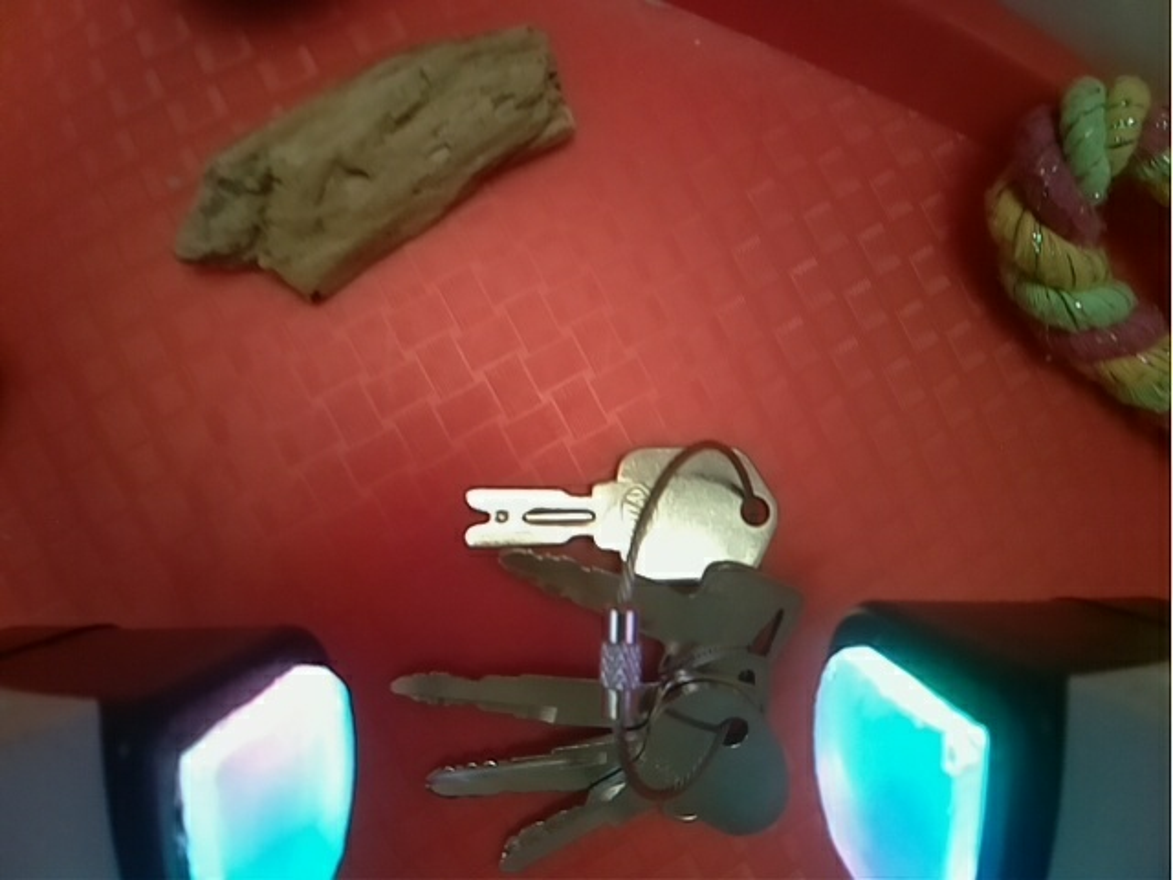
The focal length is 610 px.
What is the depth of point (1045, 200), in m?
0.093
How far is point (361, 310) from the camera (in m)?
0.097
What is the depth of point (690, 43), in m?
0.106
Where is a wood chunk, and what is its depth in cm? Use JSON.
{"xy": [323, 191], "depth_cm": 8.4}
